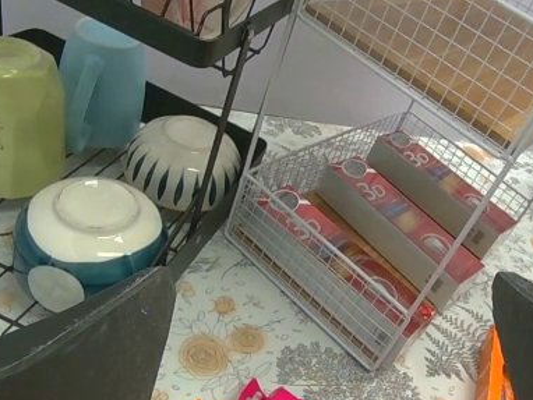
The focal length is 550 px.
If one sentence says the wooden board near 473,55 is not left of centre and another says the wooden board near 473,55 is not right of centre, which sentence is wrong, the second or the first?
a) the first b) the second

b

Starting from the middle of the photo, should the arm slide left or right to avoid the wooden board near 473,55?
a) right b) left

b

